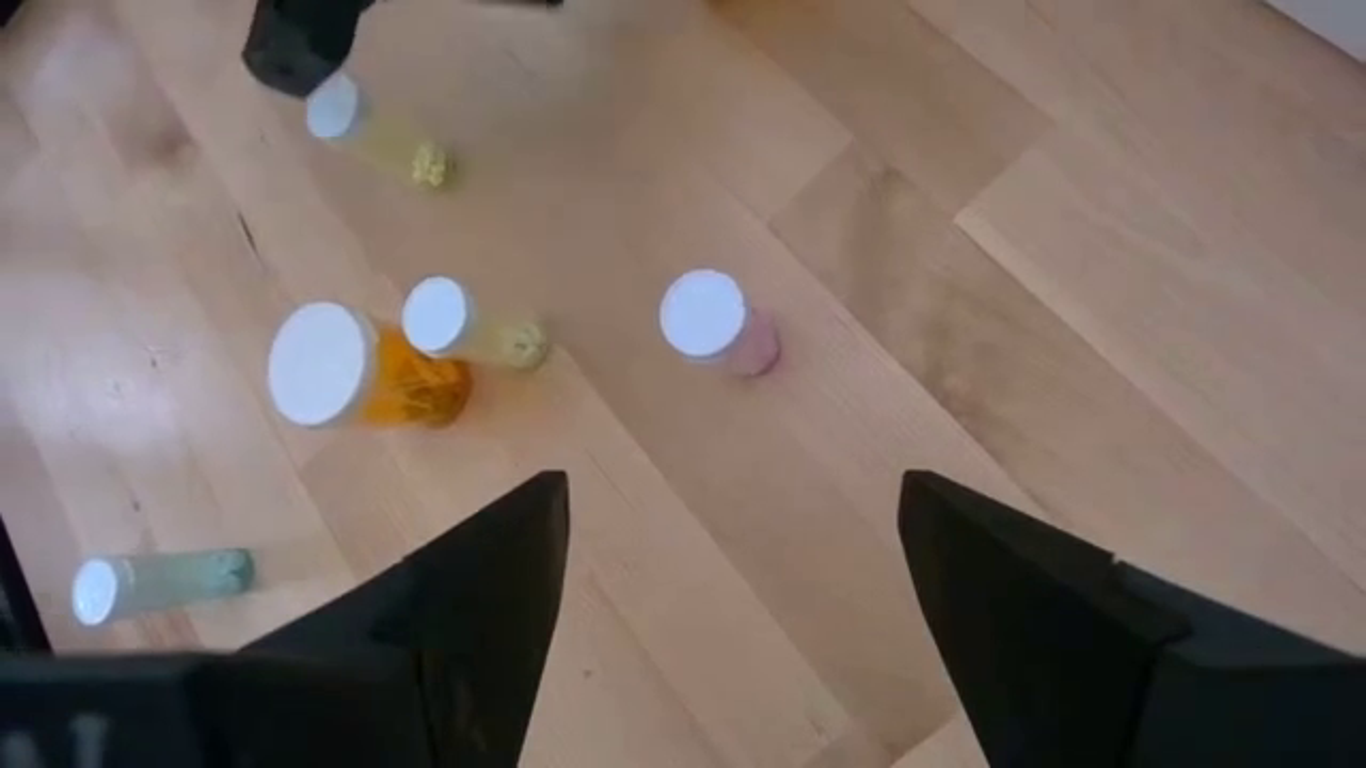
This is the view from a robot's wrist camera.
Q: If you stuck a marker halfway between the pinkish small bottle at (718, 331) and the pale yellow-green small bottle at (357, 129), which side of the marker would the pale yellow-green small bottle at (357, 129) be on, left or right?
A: left
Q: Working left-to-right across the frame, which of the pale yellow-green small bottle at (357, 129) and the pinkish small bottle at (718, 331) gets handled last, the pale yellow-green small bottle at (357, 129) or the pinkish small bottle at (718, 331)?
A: the pinkish small bottle
